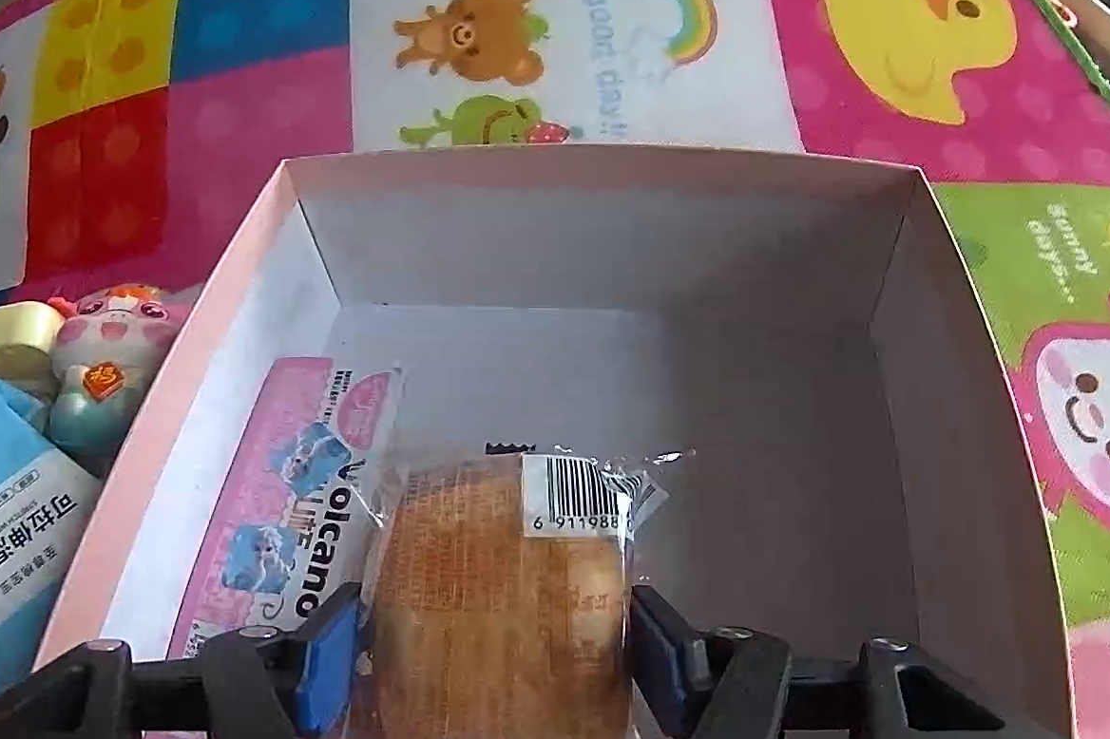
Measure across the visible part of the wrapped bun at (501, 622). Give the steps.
Real size ~ 4.6 cm
Edges: (374, 622), (626, 623)
Size in pixels = sqrt((626 - 374)**2 + (623 - 622)**2) = 252 px
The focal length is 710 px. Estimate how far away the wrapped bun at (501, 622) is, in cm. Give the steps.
Distance = focal length * real size / size in pixels = 710 * 4.6 / 252 = 13.0 cm
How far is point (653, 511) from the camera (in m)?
0.193
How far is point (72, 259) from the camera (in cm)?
32.0
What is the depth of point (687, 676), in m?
0.095
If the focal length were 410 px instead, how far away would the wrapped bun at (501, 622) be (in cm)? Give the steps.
Distance = focal length * real size / size in pixels = 410 * 4.6 / 252 = 7.5 cm
